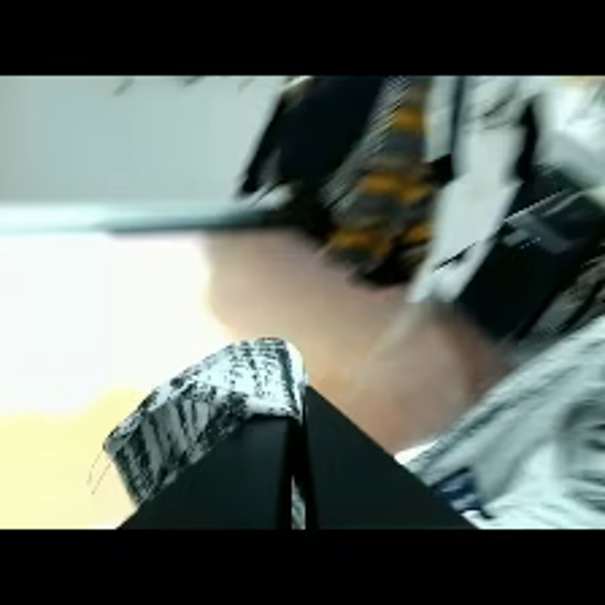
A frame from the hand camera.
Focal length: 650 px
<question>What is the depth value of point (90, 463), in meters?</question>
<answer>0.737m</answer>
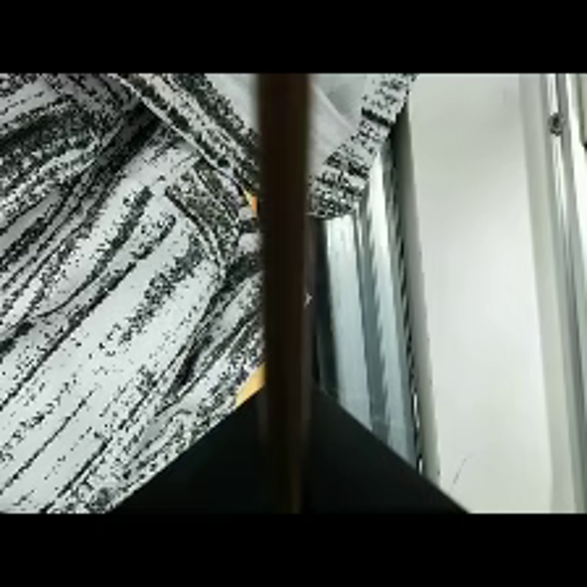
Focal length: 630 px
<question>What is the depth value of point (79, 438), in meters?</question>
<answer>0.216m</answer>
